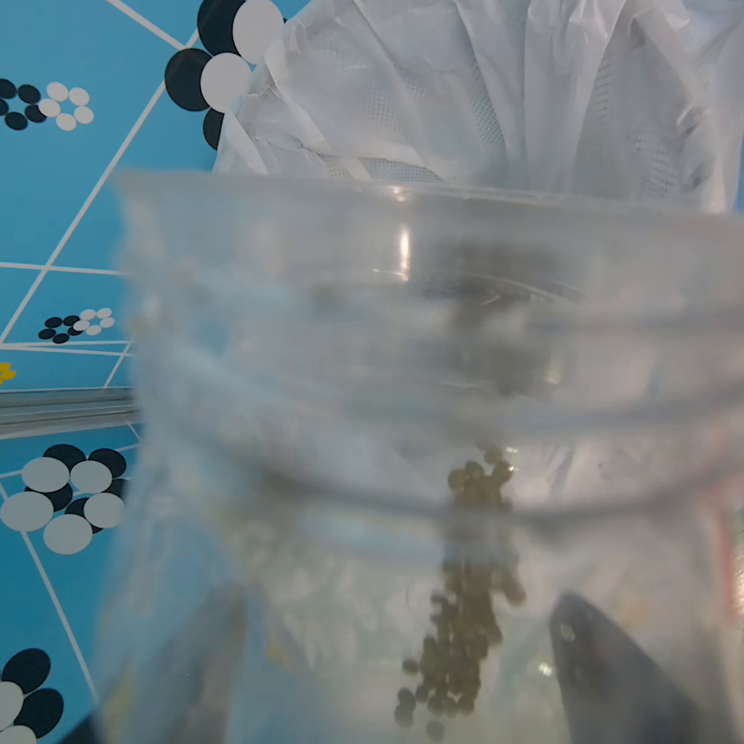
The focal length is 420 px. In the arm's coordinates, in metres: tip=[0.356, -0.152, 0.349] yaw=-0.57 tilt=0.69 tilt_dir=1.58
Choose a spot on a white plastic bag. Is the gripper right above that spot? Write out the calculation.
White plastic bag: pixel (568, 97)
Going straight down, the gripper lands at: (535, 438)
Offset right in the image ≈ 0.041 m
Offset up in the image ≈ 0.147 m
Image right, in the arm's axes = (cos(yaw), sin(yaw)) = (cos(-0.57), sin(-0.57)) = (0.842, -0.540)
Image up, in the arm's axes = (-sin(yaw), cos(yaw)) = (0.540, 0.842)
Move = offset right * image right + offset up * image up = 0.041 * (0.842, -0.540) + 0.147 * (0.540, 0.842) = (0.114, 0.102) m
New position = tip + move = (0.356, -0.152) + (0.114, 0.102) = (0.470, -0.050) m
Length of the move = sqrt(0.114^2 + 0.102^2) = 0.153 m
Lined up (within 0.02 m)? 0.153 >= 0.02, so no
